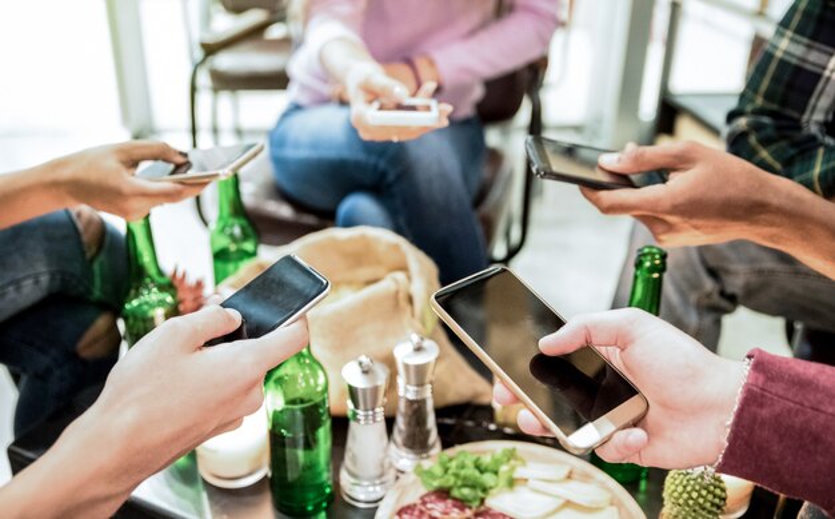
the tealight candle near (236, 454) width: 6.5 cm
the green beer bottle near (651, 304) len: 19.3 cm
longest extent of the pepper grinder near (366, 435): 11.9 cm
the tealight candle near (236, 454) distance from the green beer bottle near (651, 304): 36.0 cm
